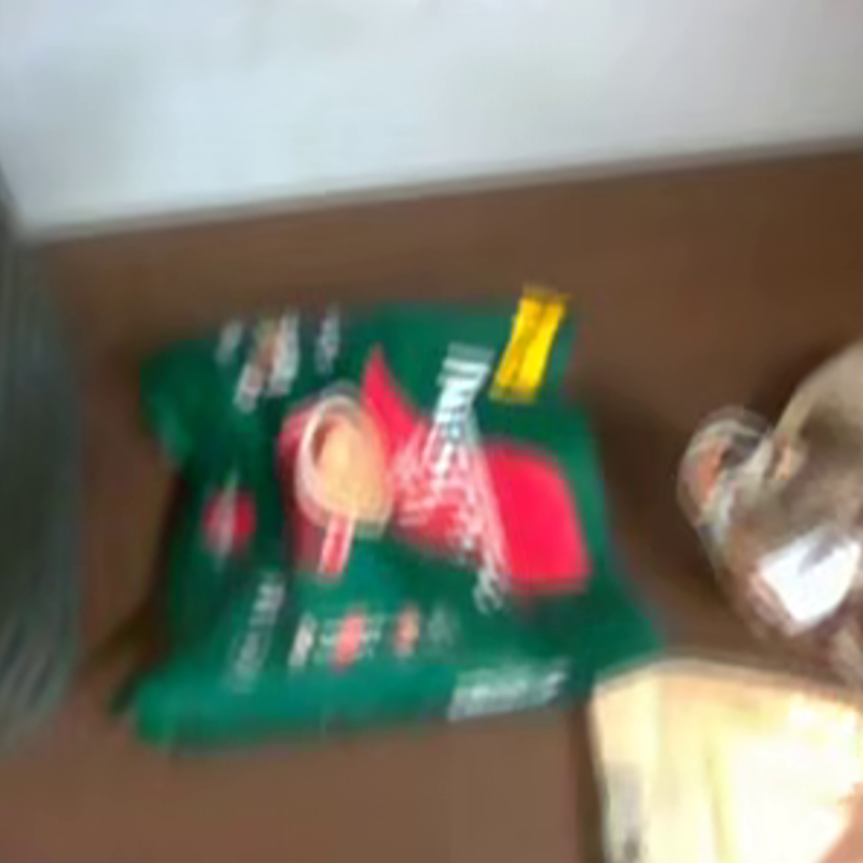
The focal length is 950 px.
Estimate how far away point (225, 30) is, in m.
0.497
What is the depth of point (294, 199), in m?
0.613
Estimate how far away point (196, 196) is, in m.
0.604
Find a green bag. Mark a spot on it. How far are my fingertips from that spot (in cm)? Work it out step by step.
Where the fingertips would meet: pixel (408, 694), depth ≈ 9.5 cm
Green bag: pixel (396, 585), depth ≈ 38.2 cm
Ahead = object depth - fingertip depth = 38.2 - 9.5 = 28.7 cm
Right of the fingertips ≈ -0.5 cm
Down from the fingertips ≈ 6.1 cm
Straight-line distance = √(ahead² + right² + down²) = √(28.7² + (-0.5)² + 6.1²) = 29.3 cm
